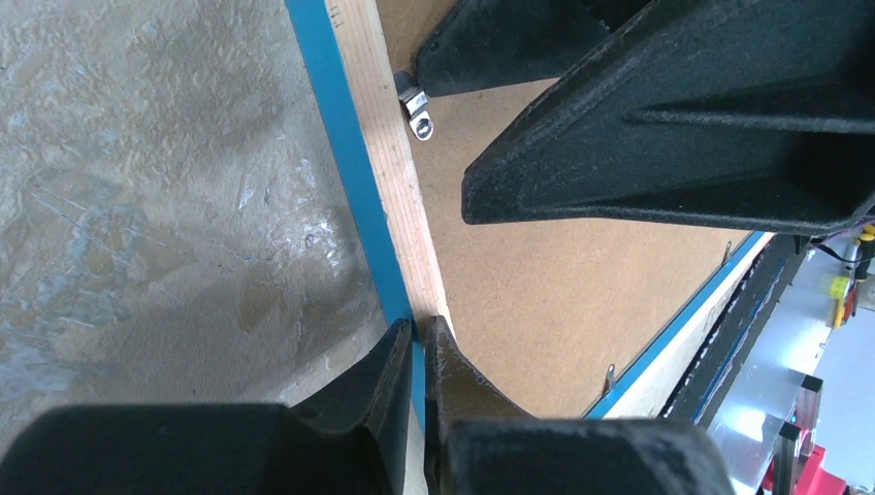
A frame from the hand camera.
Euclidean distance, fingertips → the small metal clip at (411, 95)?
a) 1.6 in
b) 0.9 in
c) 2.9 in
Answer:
c
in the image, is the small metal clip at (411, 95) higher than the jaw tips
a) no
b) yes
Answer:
b
